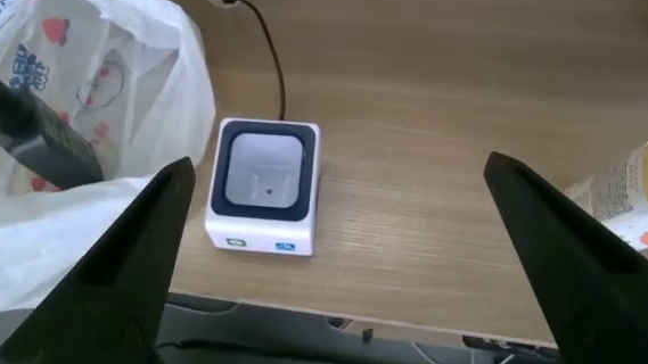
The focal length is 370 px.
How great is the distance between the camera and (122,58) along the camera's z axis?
0.443m

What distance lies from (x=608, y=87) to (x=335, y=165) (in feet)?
1.138

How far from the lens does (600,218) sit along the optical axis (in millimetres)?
304

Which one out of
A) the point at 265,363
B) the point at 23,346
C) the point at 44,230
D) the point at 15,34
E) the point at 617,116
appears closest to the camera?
the point at 23,346

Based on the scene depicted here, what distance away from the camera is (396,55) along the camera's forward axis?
1.539 feet

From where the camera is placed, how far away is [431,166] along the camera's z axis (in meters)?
0.402

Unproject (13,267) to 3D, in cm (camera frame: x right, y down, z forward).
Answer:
(-25.4, 7.0, 29.0)

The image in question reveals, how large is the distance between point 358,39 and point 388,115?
0.406 ft

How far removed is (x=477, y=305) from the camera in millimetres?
345

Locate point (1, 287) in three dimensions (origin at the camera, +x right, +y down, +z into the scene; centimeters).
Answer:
(-26.6, 8.7, 29.3)

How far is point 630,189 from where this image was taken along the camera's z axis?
10.83 inches

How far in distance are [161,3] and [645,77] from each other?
0.574 m

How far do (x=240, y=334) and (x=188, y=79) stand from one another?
29.95 inches

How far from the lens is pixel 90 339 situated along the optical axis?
2.42 inches

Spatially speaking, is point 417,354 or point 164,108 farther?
point 417,354

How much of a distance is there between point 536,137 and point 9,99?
50.4 centimetres

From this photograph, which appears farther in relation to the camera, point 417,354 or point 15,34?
point 417,354

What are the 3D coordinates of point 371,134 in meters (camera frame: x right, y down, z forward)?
(0.053, -0.053, 0.417)

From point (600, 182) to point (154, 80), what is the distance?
46.1 cm

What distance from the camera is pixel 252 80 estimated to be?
0.448 meters

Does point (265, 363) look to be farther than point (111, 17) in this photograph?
Yes

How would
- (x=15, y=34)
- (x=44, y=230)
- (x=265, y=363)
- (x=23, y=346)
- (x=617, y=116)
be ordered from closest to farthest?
(x=23, y=346), (x=44, y=230), (x=15, y=34), (x=617, y=116), (x=265, y=363)

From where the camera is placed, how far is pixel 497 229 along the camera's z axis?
0.376 metres
